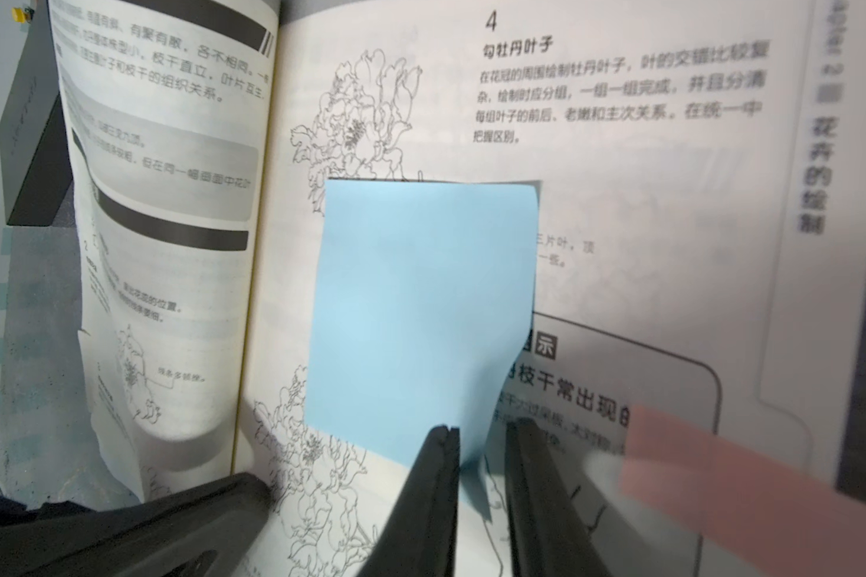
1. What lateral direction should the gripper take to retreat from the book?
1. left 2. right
1
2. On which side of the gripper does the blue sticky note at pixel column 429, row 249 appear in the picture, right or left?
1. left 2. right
1
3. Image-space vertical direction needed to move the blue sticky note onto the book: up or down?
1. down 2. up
2
